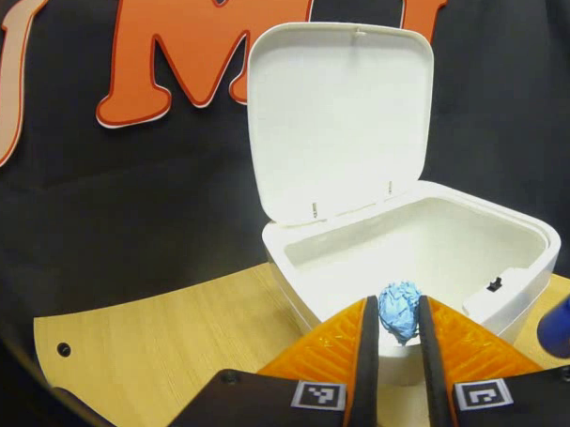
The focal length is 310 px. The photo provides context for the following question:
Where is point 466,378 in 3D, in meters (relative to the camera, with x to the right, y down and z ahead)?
(0.051, 0.065, 0.072)

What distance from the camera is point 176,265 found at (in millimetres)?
532

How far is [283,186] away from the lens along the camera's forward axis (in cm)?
26.4

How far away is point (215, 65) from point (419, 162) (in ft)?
1.07

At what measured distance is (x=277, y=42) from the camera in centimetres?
19.8

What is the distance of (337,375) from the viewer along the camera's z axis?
90mm

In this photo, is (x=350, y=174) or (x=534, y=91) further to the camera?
(x=534, y=91)

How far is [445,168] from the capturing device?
2.115 feet

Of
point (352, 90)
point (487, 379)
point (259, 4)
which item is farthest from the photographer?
point (259, 4)

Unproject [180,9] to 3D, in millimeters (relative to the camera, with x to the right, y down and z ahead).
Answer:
(-183, -300, 318)

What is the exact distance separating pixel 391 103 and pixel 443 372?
10.26 inches

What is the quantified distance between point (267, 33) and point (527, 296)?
30.1 cm

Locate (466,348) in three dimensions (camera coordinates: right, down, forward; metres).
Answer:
(0.062, 0.062, 0.089)

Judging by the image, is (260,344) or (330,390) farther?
(260,344)

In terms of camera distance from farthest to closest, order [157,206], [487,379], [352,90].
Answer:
1. [157,206]
2. [352,90]
3. [487,379]

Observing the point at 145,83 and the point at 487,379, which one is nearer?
the point at 487,379

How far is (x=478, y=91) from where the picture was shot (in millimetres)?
577

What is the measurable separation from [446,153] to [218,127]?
20.53 inches

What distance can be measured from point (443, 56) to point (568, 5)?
442 millimetres

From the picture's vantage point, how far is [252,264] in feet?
1.99

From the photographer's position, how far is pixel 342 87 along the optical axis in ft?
0.77

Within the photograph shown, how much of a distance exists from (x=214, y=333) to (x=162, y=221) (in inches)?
9.42

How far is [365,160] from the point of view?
281 millimetres
